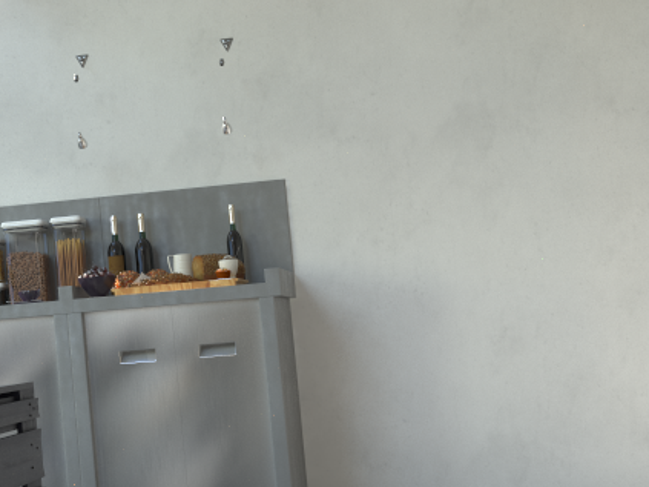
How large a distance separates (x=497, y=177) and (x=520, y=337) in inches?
24.8

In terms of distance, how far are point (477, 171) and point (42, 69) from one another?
5.98 ft

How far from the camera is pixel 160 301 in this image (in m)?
4.83

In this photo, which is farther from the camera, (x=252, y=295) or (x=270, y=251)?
(x=270, y=251)

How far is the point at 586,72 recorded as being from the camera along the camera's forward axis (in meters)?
5.34

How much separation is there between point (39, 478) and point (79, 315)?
1502mm

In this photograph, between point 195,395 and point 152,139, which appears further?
point 152,139

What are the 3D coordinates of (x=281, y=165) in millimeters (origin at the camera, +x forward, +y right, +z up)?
(5402, -178, 314)

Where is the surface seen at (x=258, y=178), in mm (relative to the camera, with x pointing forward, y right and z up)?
(5409, -271, 259)

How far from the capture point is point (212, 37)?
17.9 ft

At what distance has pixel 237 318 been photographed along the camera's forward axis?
4.83 meters

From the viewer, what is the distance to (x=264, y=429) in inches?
189

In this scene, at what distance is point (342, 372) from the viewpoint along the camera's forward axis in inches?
210

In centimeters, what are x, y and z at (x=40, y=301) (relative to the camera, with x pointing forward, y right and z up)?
(497, -107, -22)

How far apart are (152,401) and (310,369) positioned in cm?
77

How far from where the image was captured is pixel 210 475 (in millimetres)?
4811

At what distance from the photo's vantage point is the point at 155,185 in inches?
214

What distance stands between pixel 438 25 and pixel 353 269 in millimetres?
1027

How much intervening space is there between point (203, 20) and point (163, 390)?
1572mm

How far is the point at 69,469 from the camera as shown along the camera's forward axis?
190 inches
